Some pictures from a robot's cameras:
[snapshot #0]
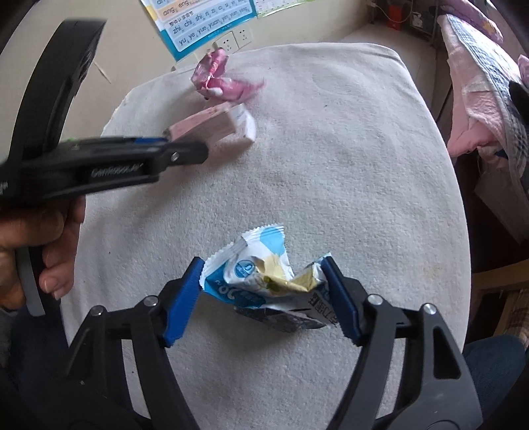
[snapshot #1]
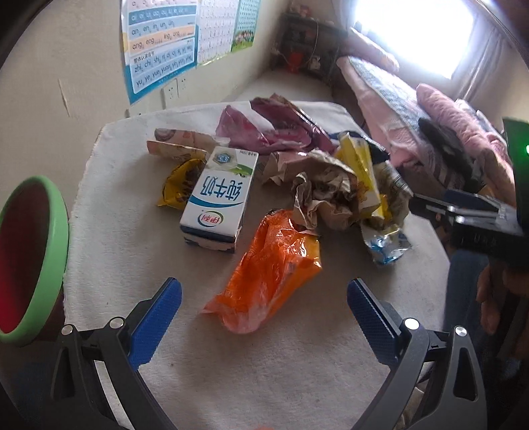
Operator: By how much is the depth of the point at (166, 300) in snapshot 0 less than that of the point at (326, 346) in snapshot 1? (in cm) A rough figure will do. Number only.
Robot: 8
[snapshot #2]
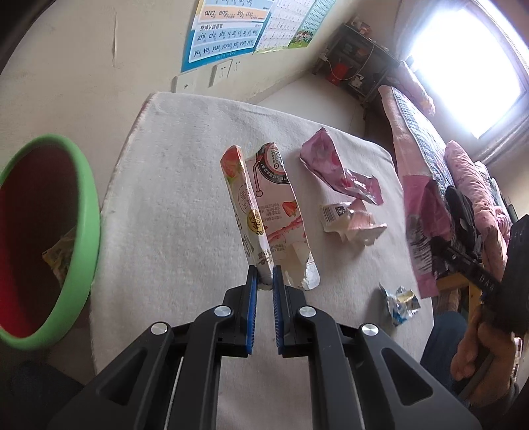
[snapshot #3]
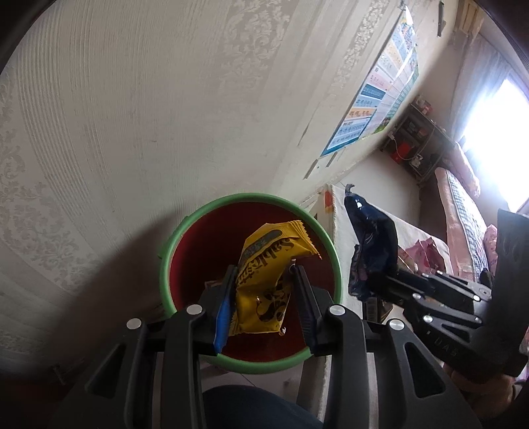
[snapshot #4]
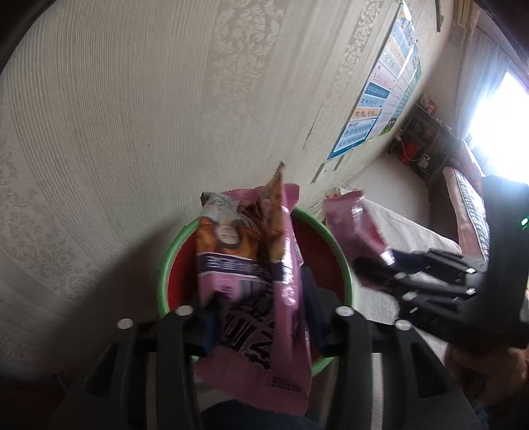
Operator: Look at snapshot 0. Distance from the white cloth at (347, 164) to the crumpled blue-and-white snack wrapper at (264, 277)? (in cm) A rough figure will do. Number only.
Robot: 11
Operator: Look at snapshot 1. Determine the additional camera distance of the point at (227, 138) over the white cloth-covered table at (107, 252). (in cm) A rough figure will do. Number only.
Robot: 8
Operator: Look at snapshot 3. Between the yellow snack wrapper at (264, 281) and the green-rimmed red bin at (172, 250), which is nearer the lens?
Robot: yellow snack wrapper
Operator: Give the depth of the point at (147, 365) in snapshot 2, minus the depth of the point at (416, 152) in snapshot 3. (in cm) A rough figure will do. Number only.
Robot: -176
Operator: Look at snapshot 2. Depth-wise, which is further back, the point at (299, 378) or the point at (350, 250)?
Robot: point at (350, 250)
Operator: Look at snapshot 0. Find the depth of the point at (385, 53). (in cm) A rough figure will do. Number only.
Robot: 20
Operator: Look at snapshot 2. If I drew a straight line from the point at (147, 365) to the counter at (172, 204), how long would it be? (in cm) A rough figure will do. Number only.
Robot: 17
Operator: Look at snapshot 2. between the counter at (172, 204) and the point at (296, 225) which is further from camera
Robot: counter at (172, 204)
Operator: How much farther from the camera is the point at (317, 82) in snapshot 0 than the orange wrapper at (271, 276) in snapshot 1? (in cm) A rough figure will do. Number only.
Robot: 7
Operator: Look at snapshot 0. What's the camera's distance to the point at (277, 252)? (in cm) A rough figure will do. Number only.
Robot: 12
